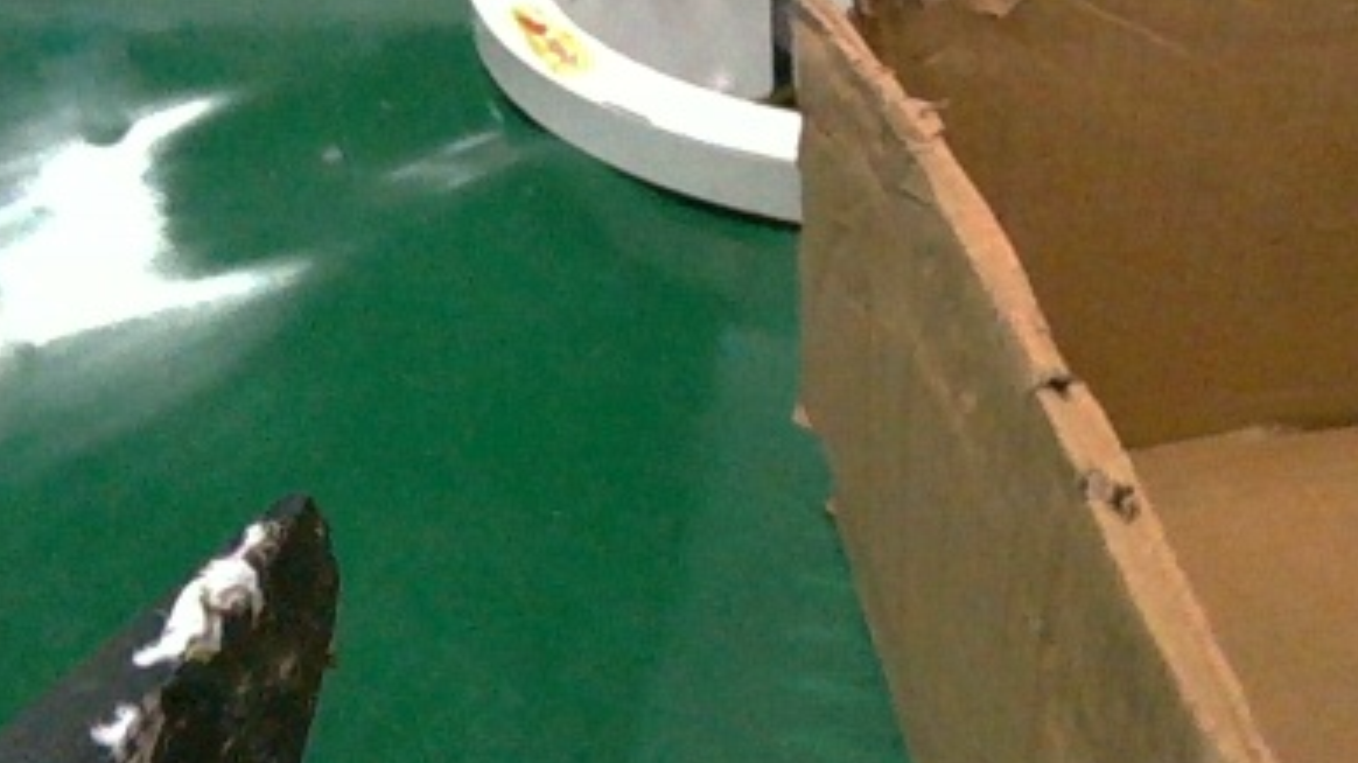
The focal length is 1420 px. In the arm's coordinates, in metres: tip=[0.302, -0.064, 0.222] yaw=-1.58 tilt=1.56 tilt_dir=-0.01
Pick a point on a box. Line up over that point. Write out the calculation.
Box: at (1226, 257)
Where the gripper would land: below the picture
Offset right in the picture ~ 0.126 m
Offset up in the picture ~ 0.307 m
Picture right, in the arm's axes = (cos(yaw), sin(yaw)) = (cos(-1.58), sin(-1.58)) = (-0.009, -1.000)
Picture up, in the arm's axes = (-sin(yaw), cos(yaw)) = (1.000, -0.009)
Move = offset right * picture right + offset up * picture up = 0.126 * (-0.009, -1.000) + 0.307 * (1.000, -0.009) = (0.306, -0.129) m
Target = tip + move = (0.302, -0.064) + (0.306, -0.129) = (0.608, -0.193) m
Length of the move = sqrt(0.306**2 + (-0.129)**2) = 0.332 m
Lined up already (within 0.02 m)? 0.332 >= 0.02, so no
